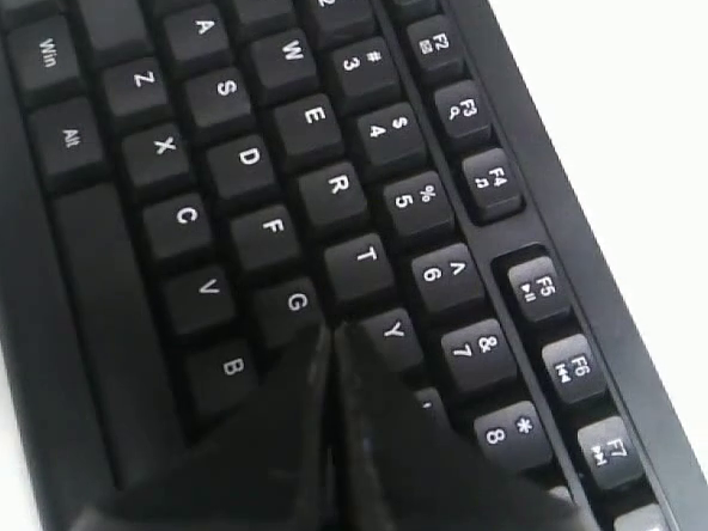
gap fingertips the keyboard at (225, 162) (millimeters): 62
